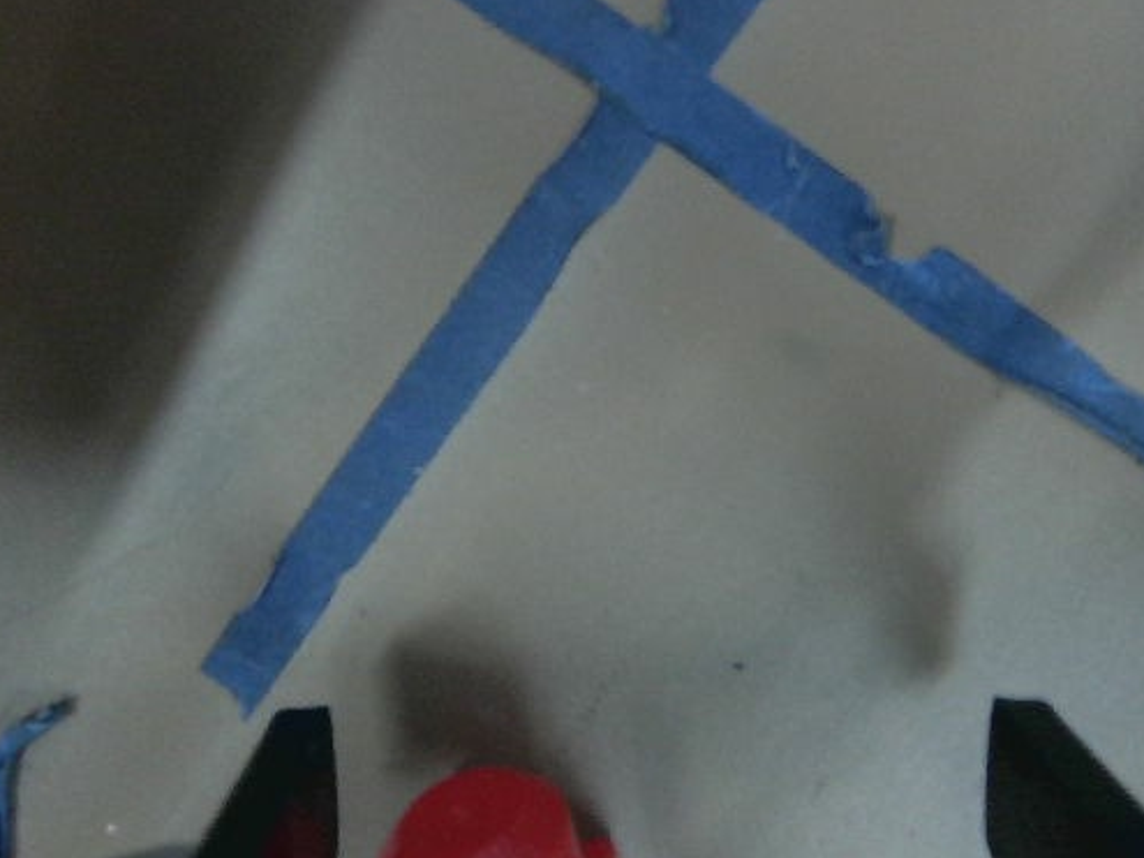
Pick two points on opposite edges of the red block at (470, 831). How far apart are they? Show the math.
True size ~ 2.5 cm
Opposite edges: (394, 831), (578, 831)
Apparent size = 578 - 394 = 184 px
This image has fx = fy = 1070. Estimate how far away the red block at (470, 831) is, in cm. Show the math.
Distance = focal length * true size / apparent size = 1070 * 2.5 / 184 = 14.5 cm
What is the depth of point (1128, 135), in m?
0.137
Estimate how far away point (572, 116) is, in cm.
13.8
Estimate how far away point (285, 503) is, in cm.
14.9
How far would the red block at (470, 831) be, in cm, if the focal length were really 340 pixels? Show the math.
Distance = focal length * true size / apparent size = 340 * 2.5 / 184 = 4.6 cm
